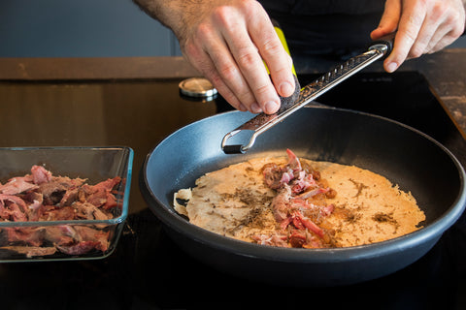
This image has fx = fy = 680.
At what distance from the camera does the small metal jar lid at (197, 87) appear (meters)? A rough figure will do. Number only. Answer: 0.79
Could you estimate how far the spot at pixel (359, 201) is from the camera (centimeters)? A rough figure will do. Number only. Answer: 61
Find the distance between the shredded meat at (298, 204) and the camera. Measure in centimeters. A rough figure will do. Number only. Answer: 58
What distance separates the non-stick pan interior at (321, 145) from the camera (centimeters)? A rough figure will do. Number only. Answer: 69
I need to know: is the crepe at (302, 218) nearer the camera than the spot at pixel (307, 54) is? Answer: yes
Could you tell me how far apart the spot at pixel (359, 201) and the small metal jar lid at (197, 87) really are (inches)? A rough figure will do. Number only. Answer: 10
